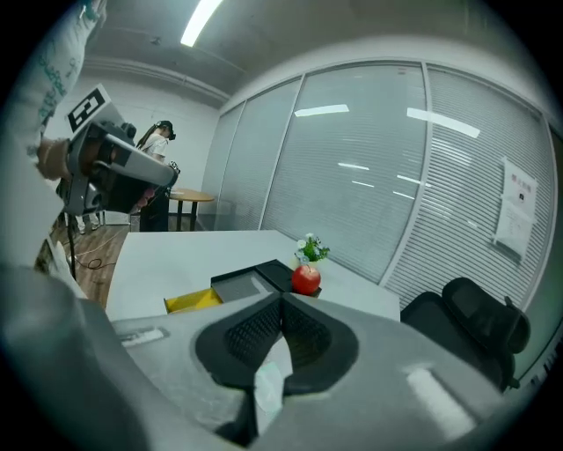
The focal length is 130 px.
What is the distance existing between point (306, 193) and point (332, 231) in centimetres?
35.0

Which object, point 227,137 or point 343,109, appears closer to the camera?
point 343,109

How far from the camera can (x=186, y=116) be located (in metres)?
1.922

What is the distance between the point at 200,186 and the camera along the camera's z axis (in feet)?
8.668

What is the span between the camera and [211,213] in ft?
7.237

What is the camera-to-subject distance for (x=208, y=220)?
2.316m

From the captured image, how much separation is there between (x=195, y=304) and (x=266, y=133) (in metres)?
1.590

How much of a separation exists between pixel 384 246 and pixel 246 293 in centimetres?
75.4

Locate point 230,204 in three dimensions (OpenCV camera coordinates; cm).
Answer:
(-70.6, -29.1, 173.7)

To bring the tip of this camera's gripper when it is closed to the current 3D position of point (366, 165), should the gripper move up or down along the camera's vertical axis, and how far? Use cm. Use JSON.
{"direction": "up", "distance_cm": 43.0}

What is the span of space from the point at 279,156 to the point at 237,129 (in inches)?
47.91

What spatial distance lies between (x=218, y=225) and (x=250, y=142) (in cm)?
132.0

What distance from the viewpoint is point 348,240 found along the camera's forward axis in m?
0.787

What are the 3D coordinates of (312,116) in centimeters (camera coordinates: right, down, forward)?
(25.6, -93.0, 93.0)

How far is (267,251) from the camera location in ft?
2.386

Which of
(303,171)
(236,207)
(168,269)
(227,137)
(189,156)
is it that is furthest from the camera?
(189,156)

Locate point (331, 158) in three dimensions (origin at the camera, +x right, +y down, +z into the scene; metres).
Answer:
(0.344, -0.475, 0.853)

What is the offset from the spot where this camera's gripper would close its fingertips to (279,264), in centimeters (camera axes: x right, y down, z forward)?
(-0.5, 8.6, 36.2)

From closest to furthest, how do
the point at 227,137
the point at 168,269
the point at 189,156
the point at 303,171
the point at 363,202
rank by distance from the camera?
the point at 168,269, the point at 363,202, the point at 303,171, the point at 227,137, the point at 189,156

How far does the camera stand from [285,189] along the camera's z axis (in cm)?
112.4

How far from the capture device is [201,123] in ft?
7.171

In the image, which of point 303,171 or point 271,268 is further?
point 303,171

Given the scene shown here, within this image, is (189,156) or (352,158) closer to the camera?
(352,158)

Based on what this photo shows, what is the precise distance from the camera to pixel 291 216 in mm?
1081

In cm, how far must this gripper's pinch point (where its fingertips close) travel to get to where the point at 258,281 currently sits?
28.9

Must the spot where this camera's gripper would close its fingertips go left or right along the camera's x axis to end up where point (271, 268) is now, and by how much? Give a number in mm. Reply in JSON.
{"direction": "left", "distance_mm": 31}

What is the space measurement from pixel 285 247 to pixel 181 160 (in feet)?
9.622
